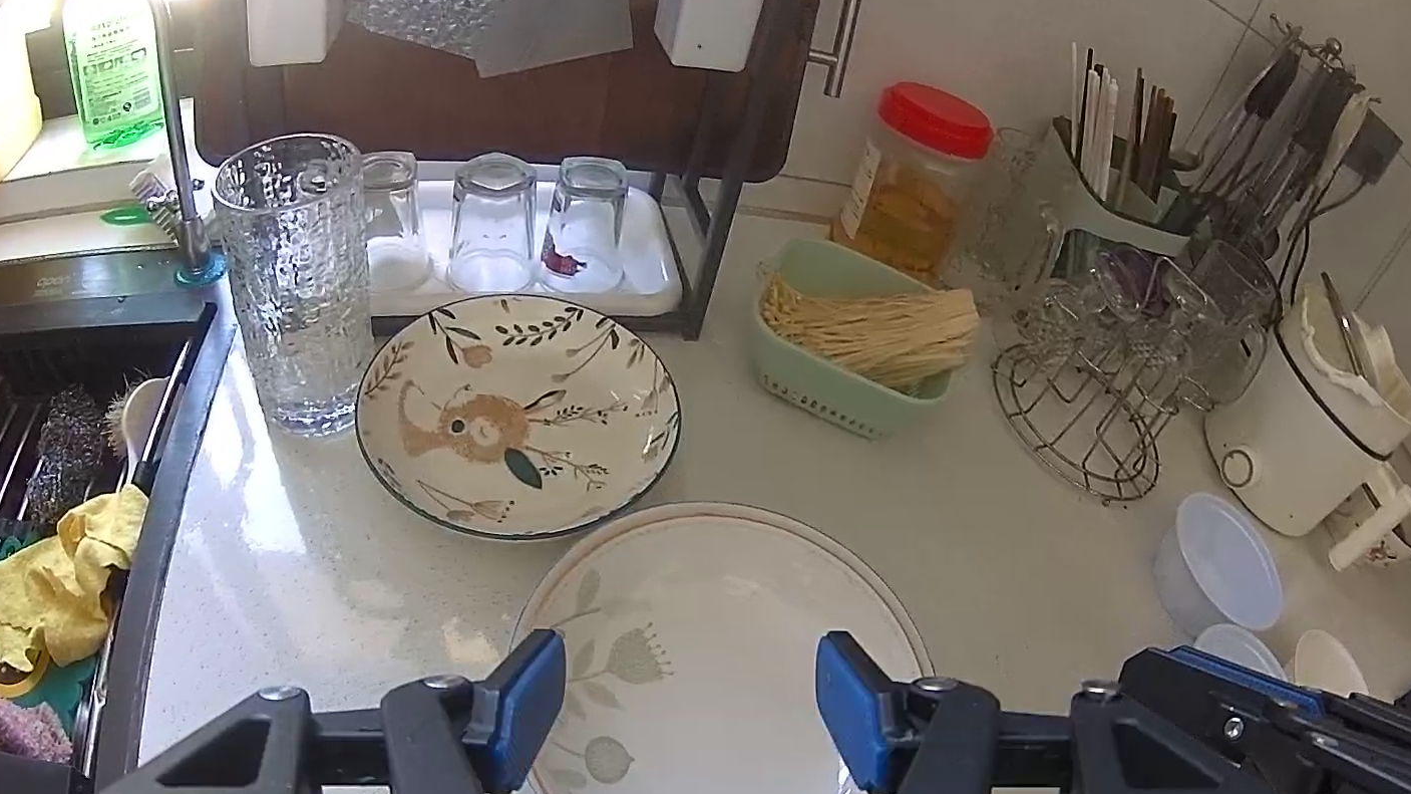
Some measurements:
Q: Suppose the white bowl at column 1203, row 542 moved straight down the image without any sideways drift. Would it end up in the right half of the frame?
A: yes
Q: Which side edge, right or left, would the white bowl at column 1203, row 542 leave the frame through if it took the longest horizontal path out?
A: left
